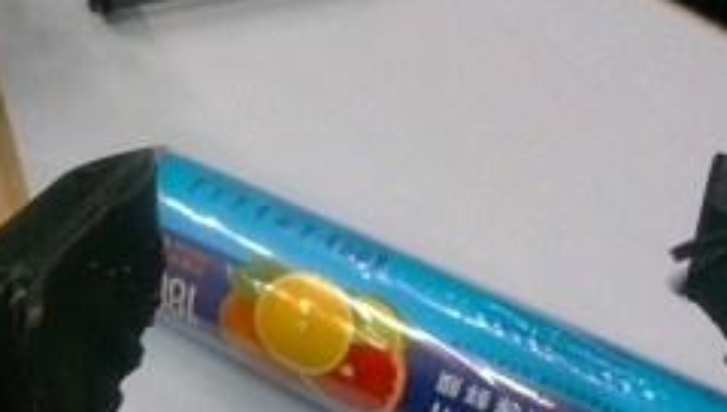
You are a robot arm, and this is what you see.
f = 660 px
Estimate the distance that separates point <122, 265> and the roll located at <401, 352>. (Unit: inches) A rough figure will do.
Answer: 5
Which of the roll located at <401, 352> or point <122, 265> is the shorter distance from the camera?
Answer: point <122, 265>
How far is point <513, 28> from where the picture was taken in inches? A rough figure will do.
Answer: 19
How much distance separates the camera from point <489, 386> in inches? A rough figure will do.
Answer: 8
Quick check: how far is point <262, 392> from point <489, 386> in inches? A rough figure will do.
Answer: 4
